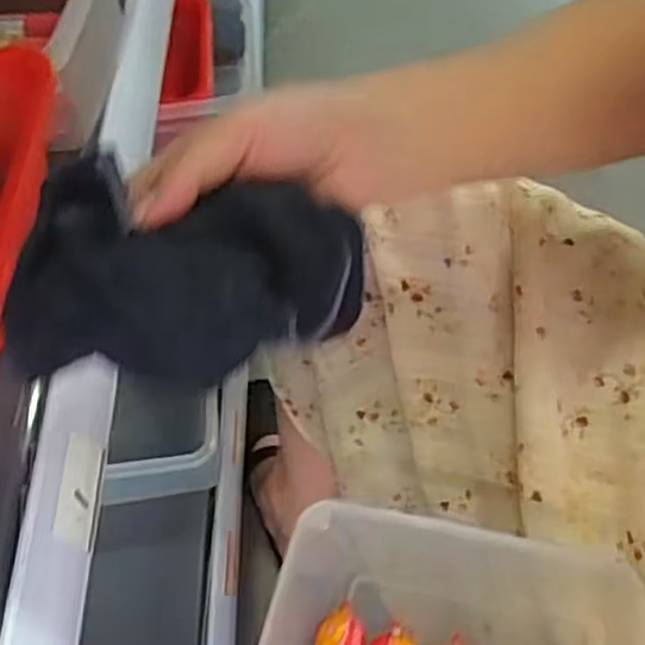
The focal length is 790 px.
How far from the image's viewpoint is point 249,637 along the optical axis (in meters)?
0.769

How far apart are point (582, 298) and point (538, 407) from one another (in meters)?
0.079

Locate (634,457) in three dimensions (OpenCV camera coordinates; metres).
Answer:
(0.183, 0.079, 0.463)

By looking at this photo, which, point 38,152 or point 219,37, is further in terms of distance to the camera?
point 219,37

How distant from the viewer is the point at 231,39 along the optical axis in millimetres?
1074

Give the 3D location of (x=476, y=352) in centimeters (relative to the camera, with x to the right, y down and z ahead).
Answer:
(10.3, 2.0, 53.0)

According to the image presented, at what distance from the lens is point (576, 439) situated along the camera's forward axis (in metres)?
0.497

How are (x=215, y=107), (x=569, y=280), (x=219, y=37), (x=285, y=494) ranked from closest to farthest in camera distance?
(x=569, y=280) < (x=285, y=494) < (x=215, y=107) < (x=219, y=37)

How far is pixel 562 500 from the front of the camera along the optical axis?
474mm

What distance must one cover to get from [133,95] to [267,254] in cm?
30.0

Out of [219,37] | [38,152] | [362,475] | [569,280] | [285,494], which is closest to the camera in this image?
[38,152]

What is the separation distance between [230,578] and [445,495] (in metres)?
0.244

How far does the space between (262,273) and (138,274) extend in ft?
0.159

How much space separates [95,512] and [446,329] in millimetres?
254

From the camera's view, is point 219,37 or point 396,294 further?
point 219,37

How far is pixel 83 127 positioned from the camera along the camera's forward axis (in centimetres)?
50.8

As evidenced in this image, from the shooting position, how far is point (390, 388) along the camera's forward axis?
1.945 feet

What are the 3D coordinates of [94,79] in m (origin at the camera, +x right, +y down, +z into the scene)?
(-0.150, -0.160, 0.522)

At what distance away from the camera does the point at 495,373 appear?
52.8 centimetres

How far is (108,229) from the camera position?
0.305 meters

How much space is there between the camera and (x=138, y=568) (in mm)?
684

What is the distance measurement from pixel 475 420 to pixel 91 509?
0.857ft

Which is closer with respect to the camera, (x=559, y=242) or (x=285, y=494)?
(x=559, y=242)
